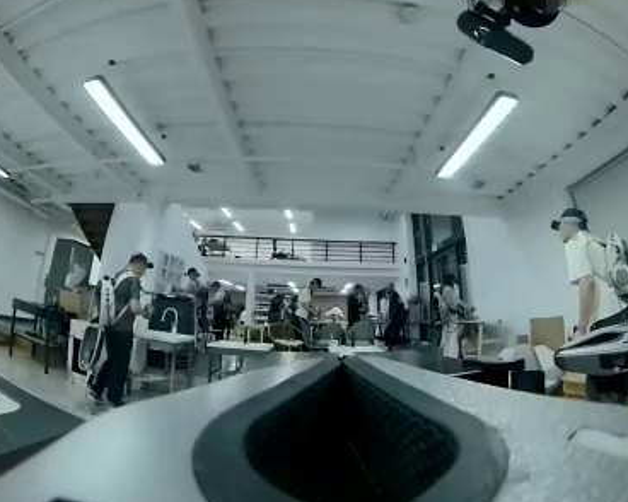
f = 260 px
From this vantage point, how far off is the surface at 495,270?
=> 377.8 centimetres or so.
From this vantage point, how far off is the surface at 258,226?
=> 453.5 centimetres or so.
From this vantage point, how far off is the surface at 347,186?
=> 365.6 centimetres or so.
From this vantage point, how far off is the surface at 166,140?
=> 271.4 centimetres or so.
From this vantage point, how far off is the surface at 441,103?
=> 190.3 centimetres or so.
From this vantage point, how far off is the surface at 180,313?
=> 352.1 centimetres or so.
